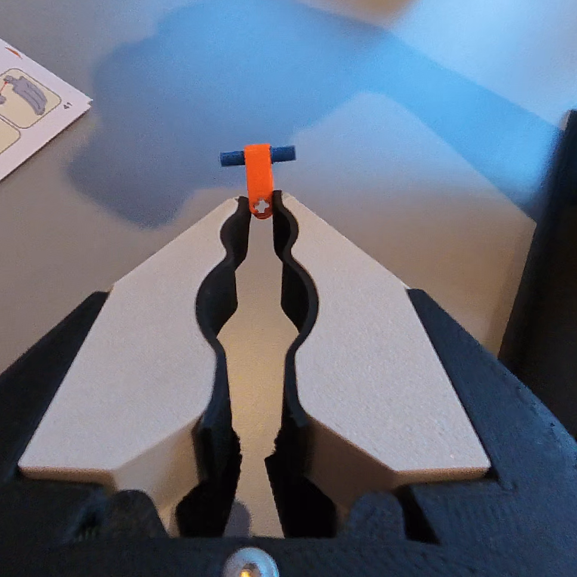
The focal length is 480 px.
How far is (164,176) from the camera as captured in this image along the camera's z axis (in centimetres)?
21.0

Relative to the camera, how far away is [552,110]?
331 mm

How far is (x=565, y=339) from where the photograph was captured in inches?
8.97

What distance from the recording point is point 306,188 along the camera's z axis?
23.5cm

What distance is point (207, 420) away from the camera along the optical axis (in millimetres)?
73

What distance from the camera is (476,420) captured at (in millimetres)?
74

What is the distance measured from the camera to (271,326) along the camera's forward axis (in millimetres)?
203

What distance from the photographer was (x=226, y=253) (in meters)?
0.105
